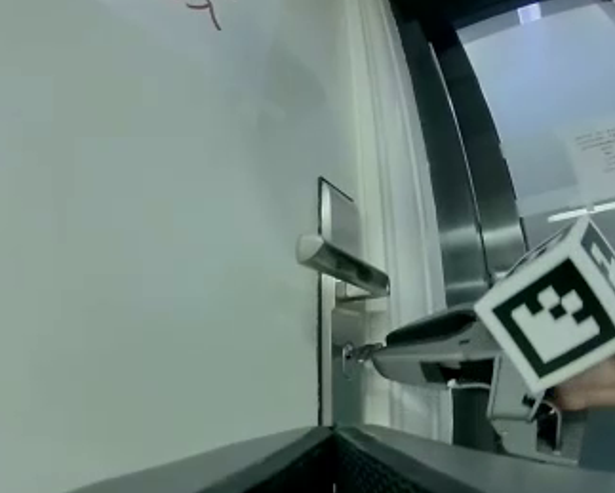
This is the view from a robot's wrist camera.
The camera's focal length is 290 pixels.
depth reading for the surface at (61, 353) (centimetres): 12
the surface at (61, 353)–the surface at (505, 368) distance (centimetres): 25
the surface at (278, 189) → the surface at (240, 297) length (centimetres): 12
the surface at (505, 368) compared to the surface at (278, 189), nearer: surface at (505, 368)
